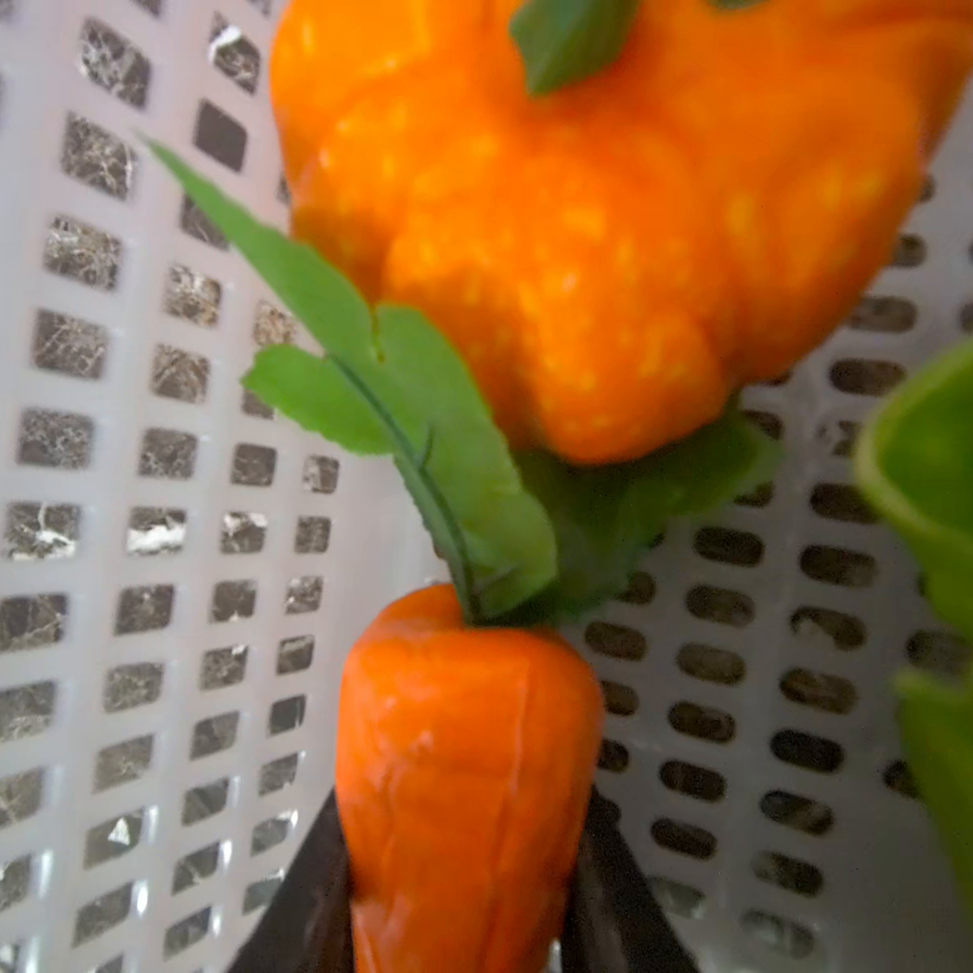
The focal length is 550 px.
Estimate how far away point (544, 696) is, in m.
0.063
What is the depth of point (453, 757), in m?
0.061
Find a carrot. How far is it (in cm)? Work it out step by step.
Position in the image: (472, 711)
Edge pixels: (336, 774), (589, 790)
Apparent size = √((589 - 336)² + (790 - 774)²) = 254 px
Physical size ≈ 3.1 cm
Distance from the camera = focal length × physical size / apparent size = 550 × 3.1 / 254 = 6.7 cm
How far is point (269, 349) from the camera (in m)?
0.063
